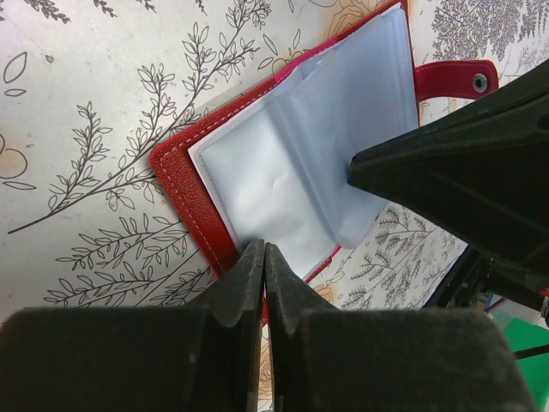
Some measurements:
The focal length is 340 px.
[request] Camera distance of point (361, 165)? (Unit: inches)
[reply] 5.9 inches
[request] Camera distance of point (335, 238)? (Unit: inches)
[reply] 7.4 inches
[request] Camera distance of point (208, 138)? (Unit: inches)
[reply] 4.8 inches
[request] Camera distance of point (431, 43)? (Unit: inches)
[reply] 8.1 inches
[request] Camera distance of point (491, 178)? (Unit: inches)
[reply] 4.8 inches
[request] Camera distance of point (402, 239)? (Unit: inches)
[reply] 9.6 inches
